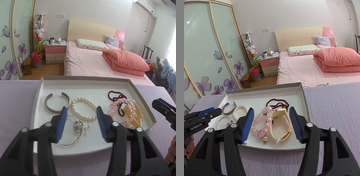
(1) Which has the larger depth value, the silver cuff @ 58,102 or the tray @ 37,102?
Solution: Farther: the silver cuff
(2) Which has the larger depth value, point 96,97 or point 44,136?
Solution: Farther: point 96,97
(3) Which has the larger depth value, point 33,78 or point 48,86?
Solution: Farther: point 33,78
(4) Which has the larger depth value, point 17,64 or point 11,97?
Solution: Farther: point 17,64
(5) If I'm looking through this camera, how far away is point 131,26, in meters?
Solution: 1.660 m, roughly.
